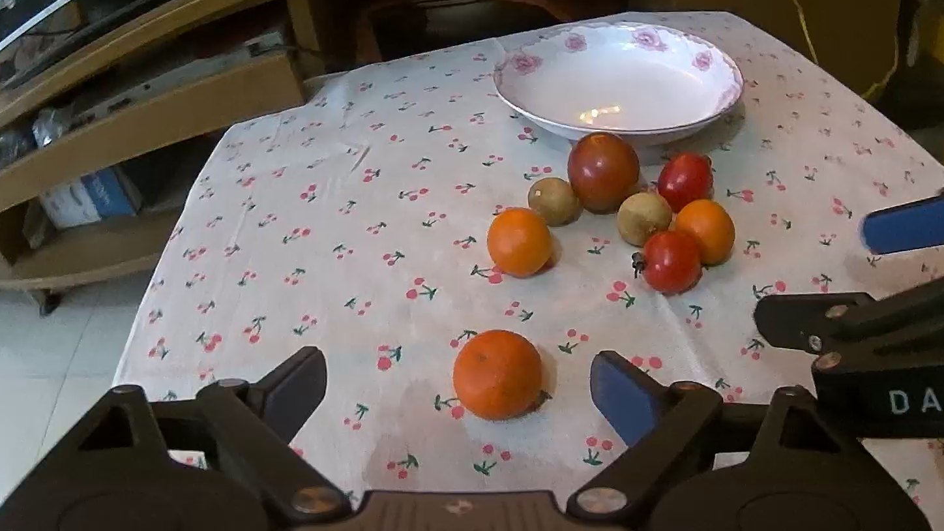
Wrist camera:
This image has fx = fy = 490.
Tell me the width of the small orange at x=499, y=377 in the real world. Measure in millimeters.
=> Approximately 34 millimeters
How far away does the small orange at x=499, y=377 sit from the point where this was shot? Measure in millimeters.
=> Approximately 174 millimeters
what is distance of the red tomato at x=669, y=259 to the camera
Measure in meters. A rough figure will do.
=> Approximately 0.20 meters
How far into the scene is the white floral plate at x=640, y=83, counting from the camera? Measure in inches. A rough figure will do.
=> Approximately 14 inches
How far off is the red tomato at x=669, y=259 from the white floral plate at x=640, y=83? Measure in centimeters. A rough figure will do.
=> Approximately 20 centimeters
